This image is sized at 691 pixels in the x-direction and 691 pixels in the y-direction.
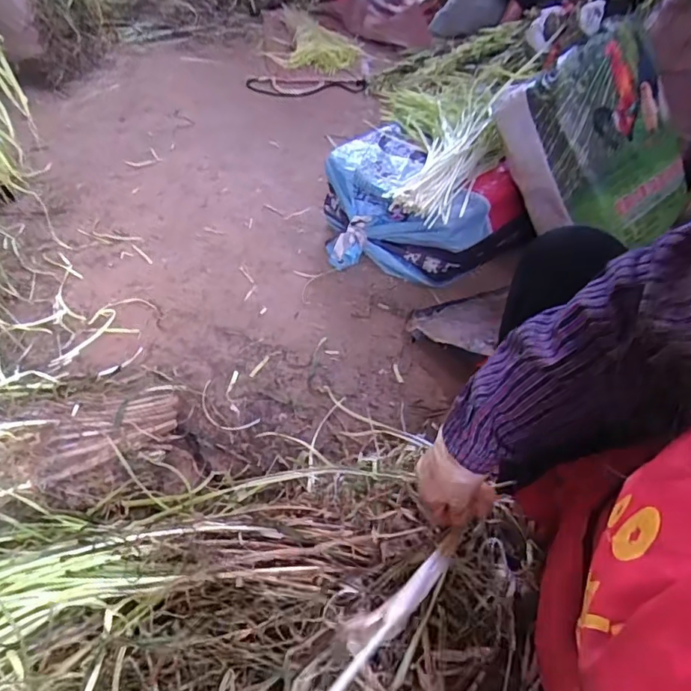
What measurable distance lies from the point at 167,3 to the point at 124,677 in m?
2.254

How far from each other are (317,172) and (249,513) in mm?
1055

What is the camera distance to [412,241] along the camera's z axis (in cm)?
106.7

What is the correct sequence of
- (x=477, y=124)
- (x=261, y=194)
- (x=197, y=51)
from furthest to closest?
(x=197, y=51), (x=261, y=194), (x=477, y=124)

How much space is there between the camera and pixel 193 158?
1.445 metres

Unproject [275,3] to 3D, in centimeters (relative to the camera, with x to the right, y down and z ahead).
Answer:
(-30.4, -148.9, 232.2)

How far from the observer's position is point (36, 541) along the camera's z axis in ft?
2.123

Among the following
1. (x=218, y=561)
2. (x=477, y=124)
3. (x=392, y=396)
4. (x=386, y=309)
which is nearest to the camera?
(x=218, y=561)

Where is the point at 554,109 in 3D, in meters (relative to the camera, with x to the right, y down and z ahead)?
(0.397, -0.448, 1.014)

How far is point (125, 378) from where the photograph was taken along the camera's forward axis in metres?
0.856

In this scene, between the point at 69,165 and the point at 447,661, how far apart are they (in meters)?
1.395

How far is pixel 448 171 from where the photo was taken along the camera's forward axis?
107.8 cm

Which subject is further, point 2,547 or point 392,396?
point 392,396

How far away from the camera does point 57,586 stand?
1.788 ft

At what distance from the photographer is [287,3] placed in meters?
2.341

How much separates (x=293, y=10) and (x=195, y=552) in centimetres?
241.9

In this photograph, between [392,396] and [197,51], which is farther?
[197,51]

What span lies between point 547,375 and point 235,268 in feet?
2.616

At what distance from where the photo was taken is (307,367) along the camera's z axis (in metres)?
0.933

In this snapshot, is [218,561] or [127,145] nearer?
[218,561]

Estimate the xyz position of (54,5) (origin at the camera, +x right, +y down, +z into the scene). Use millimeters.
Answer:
(-866, -1011, 1587)

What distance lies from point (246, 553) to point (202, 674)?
0.119 metres

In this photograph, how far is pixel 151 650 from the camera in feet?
1.653
